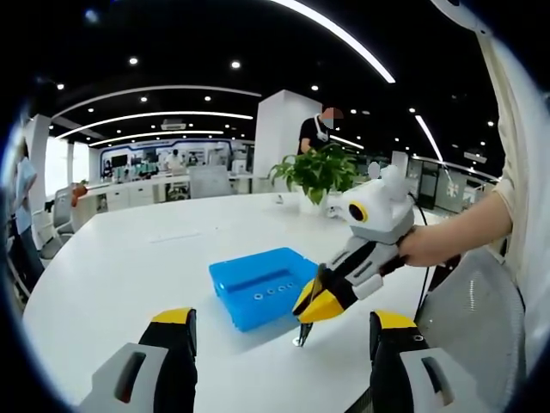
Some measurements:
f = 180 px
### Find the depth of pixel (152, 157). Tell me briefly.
The camera sees pixel (152, 157) at a depth of 3903 millimeters.

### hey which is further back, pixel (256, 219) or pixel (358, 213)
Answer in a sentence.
Checking pixel (256, 219) against pixel (358, 213), the farther from the camera turns out to be pixel (256, 219).

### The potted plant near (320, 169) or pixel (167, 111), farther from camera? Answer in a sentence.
Measured from the camera, the farther of the potted plant near (320, 169) and pixel (167, 111) is pixel (167, 111).

